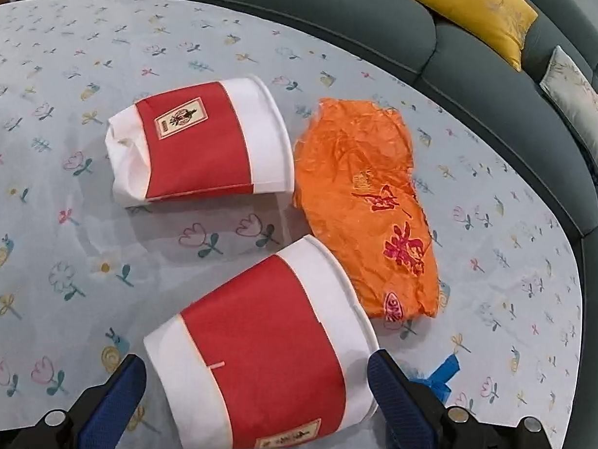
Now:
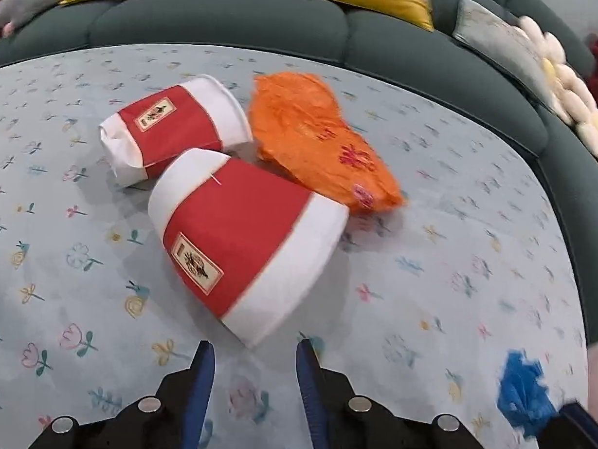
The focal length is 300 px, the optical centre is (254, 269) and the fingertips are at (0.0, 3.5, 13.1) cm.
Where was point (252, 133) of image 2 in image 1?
[295, 177]
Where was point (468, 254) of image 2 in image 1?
[483, 373]
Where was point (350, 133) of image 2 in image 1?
[412, 203]
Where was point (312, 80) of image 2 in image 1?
[393, 121]
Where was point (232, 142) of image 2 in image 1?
[266, 189]
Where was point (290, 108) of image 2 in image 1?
[353, 152]
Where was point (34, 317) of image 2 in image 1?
[9, 333]
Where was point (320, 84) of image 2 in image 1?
[400, 127]
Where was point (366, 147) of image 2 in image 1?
[423, 230]
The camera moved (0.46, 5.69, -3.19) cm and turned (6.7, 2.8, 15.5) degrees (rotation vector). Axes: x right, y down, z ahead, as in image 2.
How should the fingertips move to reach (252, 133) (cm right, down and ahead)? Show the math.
Match in image 1: (295, 177)
Lens distortion: too large to triangulate
Depth ≈ 18.0 cm
Right of the camera ≈ -0.1 cm
Down from the camera ≈ -8.8 cm
Offset = (right, down, depth) − fingertips = (-0.1, -8.8, 18.0) − (0.0, 3.5, 13.1) = (-0.1, -12.3, 4.9) cm
Between the fingers? no
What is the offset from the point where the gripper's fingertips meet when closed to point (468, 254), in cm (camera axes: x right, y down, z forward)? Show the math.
Match in image 1: (483, 373)
Lens distortion: too large to triangulate
Depth ≈ 18.6 cm
Right of the camera ≈ 16.3 cm
Down from the camera ≈ -1.1 cm
Offset = (right, down, depth) − fingertips = (16.3, -1.1, 18.6) − (0.0, 3.5, 13.1) = (16.3, -4.6, 5.5) cm
Between the fingers? no
